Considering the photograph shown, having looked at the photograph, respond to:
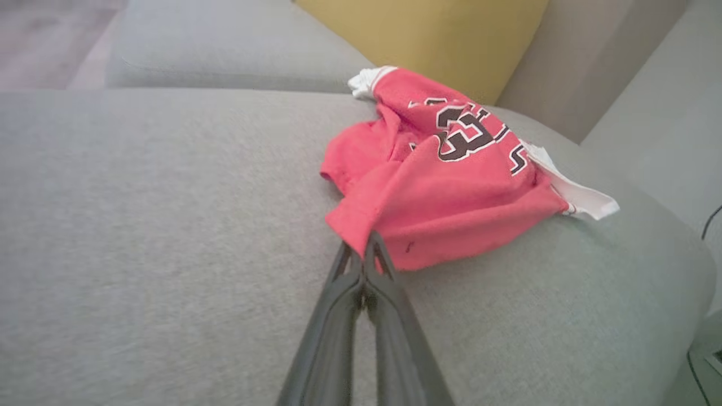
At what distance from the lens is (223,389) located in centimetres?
11.9

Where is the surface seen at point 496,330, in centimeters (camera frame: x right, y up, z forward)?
(8.9, -7.6, 17.9)

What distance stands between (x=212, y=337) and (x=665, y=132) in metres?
1.08

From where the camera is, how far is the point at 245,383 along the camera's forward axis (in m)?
0.12

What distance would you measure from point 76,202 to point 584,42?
907mm

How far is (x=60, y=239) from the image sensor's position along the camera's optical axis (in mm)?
141

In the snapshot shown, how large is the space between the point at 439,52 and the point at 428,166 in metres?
0.57

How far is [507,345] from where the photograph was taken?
17.5cm

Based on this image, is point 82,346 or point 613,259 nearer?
point 82,346

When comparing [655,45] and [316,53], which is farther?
[655,45]

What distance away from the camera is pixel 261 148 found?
24.2cm

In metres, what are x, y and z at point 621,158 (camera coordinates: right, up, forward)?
(0.769, 0.166, 0.782)

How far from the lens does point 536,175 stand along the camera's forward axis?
11.45 inches

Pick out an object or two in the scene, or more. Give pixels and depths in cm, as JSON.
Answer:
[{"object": "yellow upholstered backrest", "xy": [423, 34], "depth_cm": 61.2}]

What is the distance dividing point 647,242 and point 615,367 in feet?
0.75

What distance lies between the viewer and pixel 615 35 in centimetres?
56.2

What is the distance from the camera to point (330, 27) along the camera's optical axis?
0.98 metres

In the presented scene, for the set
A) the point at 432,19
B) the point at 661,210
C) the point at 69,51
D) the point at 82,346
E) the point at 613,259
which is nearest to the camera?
the point at 82,346
